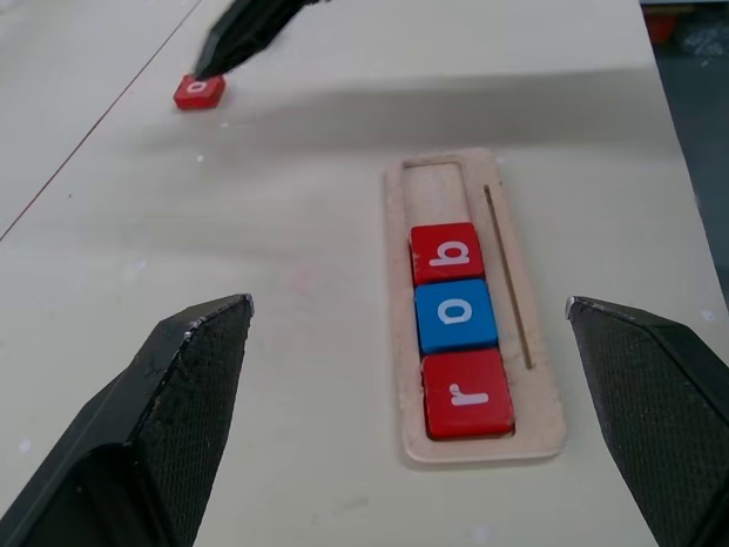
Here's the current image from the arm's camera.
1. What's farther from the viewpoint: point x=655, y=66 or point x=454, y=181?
point x=655, y=66
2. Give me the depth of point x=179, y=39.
37.4 centimetres
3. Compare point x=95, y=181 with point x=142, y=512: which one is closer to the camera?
point x=142, y=512
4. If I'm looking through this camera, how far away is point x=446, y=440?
16.5 centimetres
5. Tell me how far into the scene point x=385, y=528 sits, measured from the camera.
14.9 centimetres
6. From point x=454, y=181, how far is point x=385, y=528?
16.8 centimetres
